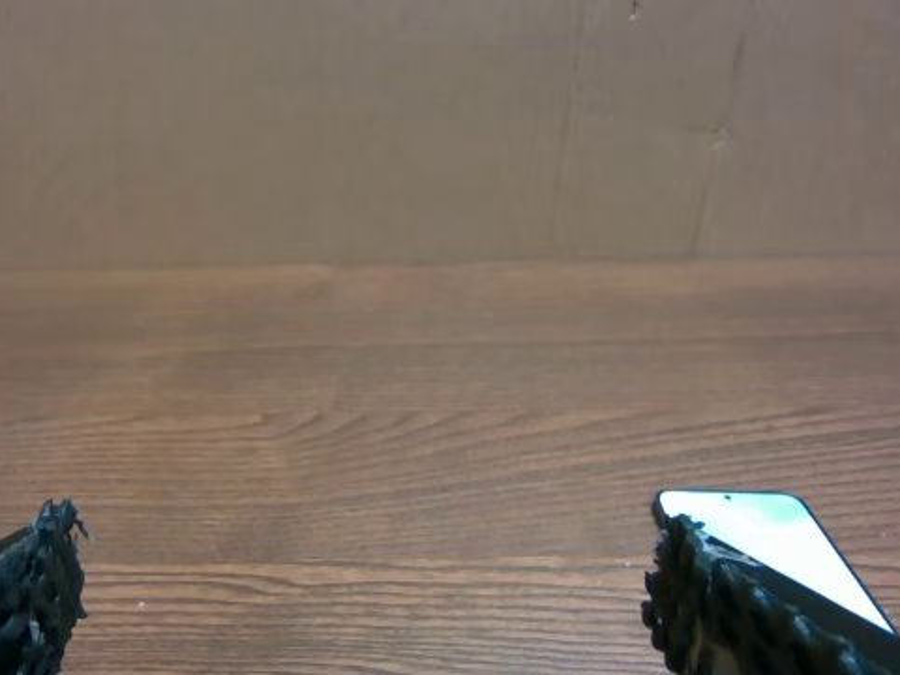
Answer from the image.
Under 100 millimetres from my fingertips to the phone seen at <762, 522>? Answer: No.
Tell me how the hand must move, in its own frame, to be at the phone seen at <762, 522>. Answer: 196 millimetres to the right, 145 millimetres down, 163 millimetres forward.
